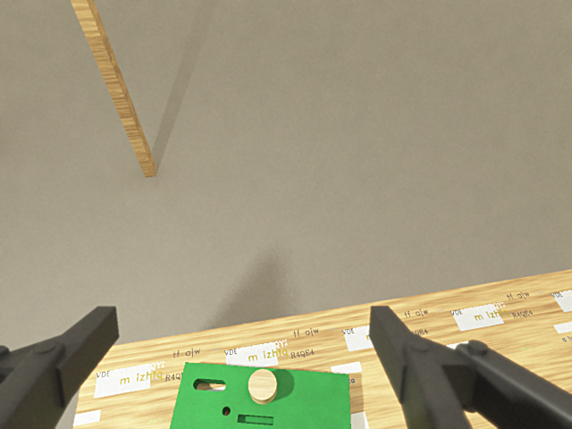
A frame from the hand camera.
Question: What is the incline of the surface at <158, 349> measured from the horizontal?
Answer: 0 deg

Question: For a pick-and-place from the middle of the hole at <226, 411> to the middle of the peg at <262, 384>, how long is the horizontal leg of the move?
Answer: 2 in

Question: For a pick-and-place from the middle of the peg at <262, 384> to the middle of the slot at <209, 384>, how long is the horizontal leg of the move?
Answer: 3 in

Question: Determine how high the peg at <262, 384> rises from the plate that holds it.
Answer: 1 in

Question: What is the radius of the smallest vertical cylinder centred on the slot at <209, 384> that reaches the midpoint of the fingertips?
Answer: 4 in

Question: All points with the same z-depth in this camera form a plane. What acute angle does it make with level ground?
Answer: 39 deg

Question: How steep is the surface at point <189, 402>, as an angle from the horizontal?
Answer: 0 deg

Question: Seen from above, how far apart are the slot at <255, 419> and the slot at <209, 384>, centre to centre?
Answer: 3 in

